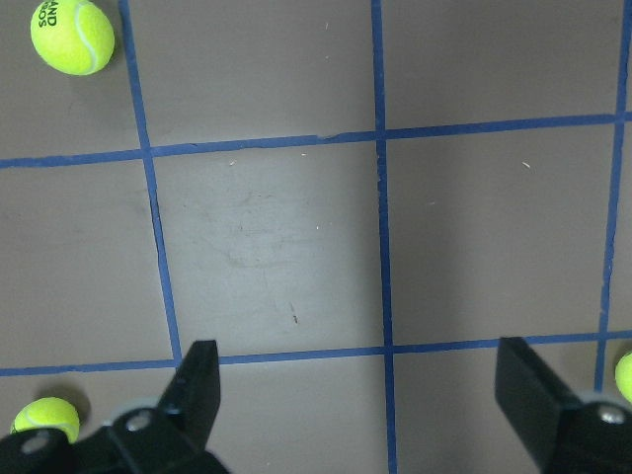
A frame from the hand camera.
Q1. Please tell me the depth of the spot at pixel (301, 447) as seen from the camera.
A1. The camera is 55.4 cm from the spot at pixel (301, 447).

Q2. What distance separates the spot at pixel (608, 391) from the camera?
A2. 53.4 cm, roughly.

Q3. Let me know whether the spot at pixel (539, 115) is farther from the camera than 60 cm.
A3. no

Q4. Please report the distance between the lens and the spot at pixel (236, 38).
A4. Looks like 44.5 cm.

Q5. what is distance of the spot at pixel (106, 340) to the camera
A5. 52.1 cm.

